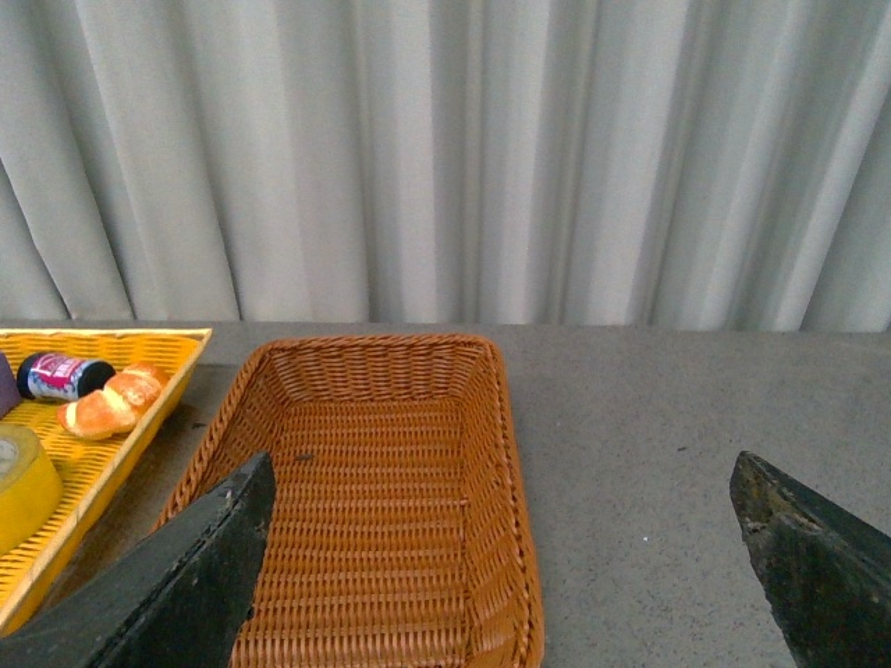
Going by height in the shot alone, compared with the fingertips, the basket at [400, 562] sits lower.
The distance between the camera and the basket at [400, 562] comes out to 16 inches.
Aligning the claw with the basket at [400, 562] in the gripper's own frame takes 2 inches to the left and 10 inches down.
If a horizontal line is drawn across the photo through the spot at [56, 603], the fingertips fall above it.
